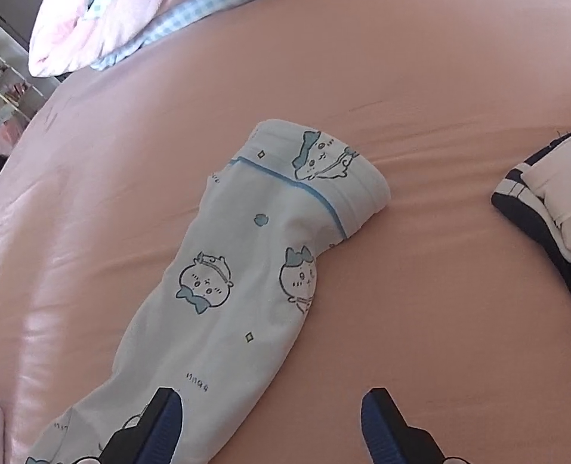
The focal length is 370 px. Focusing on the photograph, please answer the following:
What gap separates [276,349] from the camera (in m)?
0.171

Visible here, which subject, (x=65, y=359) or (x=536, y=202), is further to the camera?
(x=65, y=359)

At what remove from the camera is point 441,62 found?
0.269 m

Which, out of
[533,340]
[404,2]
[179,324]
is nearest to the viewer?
[533,340]

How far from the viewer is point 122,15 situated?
1.863 feet

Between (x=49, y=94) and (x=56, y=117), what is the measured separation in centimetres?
198.6

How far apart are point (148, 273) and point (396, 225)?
18.7cm

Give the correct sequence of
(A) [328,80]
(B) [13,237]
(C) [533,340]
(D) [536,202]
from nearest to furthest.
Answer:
1. (C) [533,340]
2. (D) [536,202]
3. (A) [328,80]
4. (B) [13,237]

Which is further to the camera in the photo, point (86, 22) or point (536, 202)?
point (86, 22)

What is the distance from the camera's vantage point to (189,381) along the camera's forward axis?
6.90 inches

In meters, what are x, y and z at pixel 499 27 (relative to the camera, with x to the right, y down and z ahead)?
(0.203, -0.209, 0.272)

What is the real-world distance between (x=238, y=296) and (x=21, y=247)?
46.8 centimetres

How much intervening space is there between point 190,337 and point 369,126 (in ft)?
0.620

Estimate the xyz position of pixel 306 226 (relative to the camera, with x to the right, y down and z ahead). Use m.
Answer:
(0.010, -0.003, 0.185)

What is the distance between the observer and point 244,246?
0.646 feet

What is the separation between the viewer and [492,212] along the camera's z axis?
0.584 feet

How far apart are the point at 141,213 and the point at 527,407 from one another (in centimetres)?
33.0

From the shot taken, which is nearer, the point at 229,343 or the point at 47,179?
the point at 229,343

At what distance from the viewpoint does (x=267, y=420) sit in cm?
16.7

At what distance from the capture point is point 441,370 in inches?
5.74

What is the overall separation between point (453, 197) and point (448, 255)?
3.8cm

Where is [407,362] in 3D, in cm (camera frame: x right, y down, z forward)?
(5.7, 5.8, 15.5)

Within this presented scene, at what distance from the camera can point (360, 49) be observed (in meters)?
0.329
